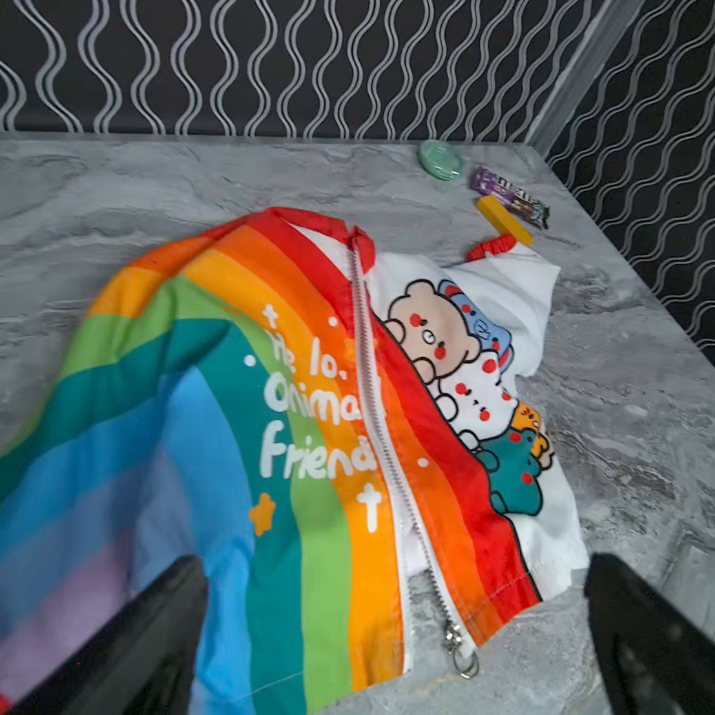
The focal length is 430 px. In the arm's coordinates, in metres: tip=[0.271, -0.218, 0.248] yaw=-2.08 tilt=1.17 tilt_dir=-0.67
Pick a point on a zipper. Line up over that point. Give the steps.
Zipper: at (460, 644)
Going straight down, the gripper lands at: (268, 663)
Gap right in the picture: about 0.137 m
Gap up in the picture: about 0.013 m
Picture right, in the arm's axes = (cos(yaw), sin(yaw)) = (cos(-2.08), sin(-2.08)) = (-0.487, -0.873)
Picture up, in the arm's axes = (-sin(yaw), cos(yaw)) = (0.873, -0.487)
Move = gap right * picture right + gap up * picture up = 0.137 * (-0.487, -0.873) + 0.013 * (0.873, -0.487) = (-0.055, -0.126) m
Goal = tip + move = (0.271, -0.218) + (-0.055, -0.126) = (0.216, -0.344) m
Length of the move = sqrt((-0.055)^2 + (-0.126)^2) = 0.137 m
Lined up to begin with (within 0.02 m)? 0.137 >= 0.02, so no
